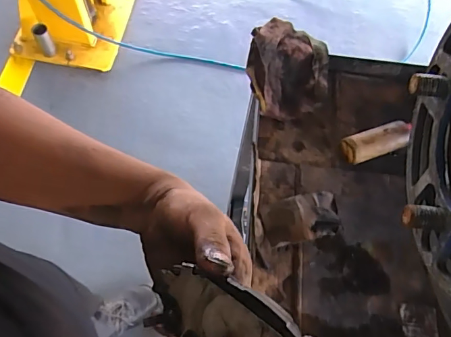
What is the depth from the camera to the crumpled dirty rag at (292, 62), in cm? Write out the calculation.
Edges: (286, 20), (286, 120)
True size across the line of sight ≈ 16.4 cm
Apparent size = 120 − 20 = 100 px
Focal length ≈ 430 px
Distance from the camera = focal length × true size / apparent size = 430 × 16.4 / 100 = 70.5 cm
